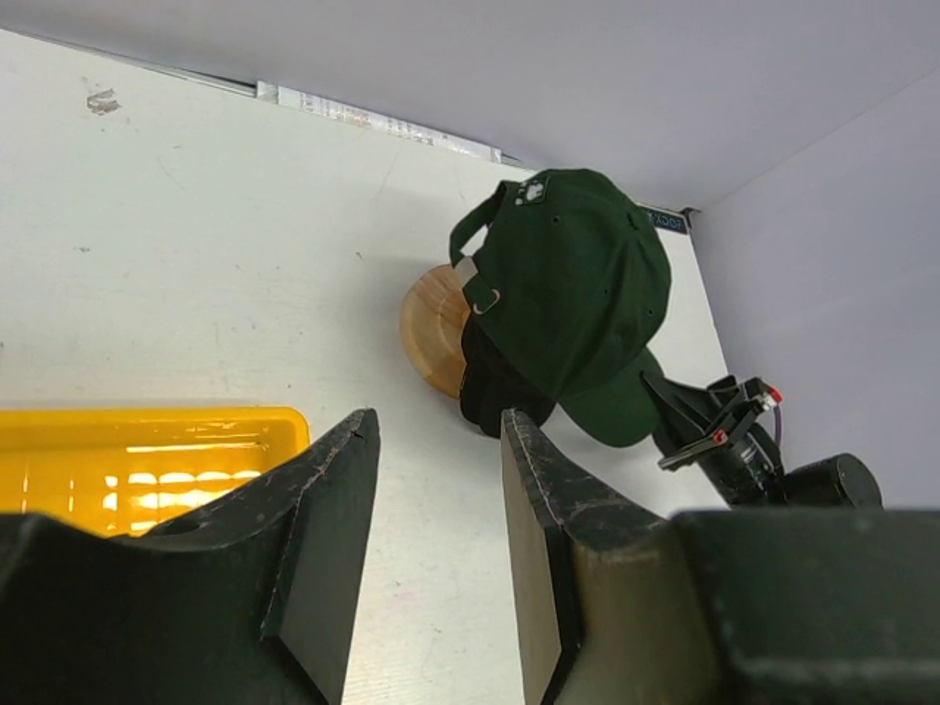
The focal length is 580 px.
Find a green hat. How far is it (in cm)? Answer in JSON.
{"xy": [566, 282], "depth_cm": 44.6}
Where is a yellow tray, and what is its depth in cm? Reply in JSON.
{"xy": [112, 470], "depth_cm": 43.2}
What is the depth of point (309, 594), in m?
0.084
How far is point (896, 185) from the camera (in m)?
0.754
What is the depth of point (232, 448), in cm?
47.9
